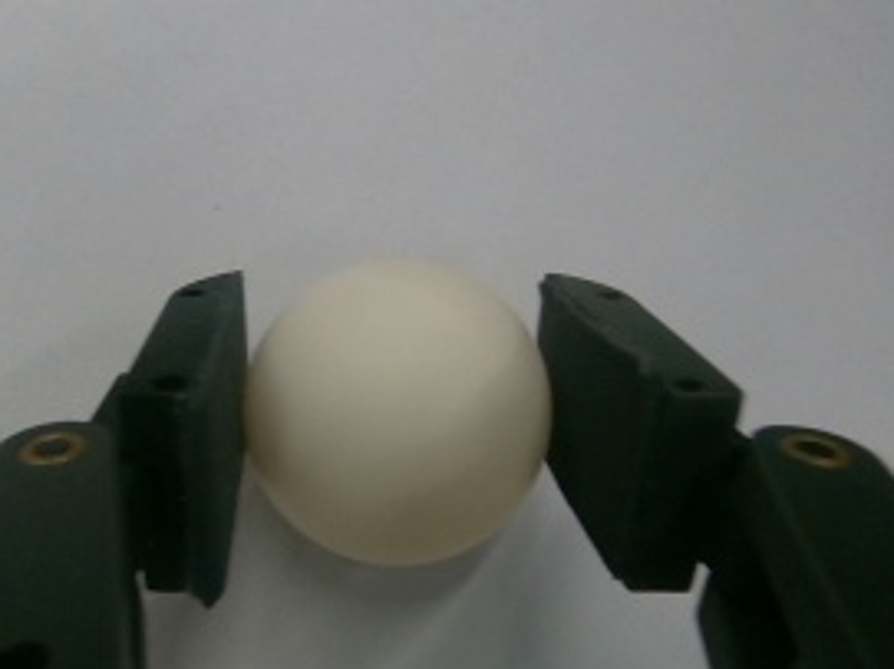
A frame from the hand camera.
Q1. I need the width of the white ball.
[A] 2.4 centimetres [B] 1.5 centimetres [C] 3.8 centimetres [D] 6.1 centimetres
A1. [C] 3.8 centimetres

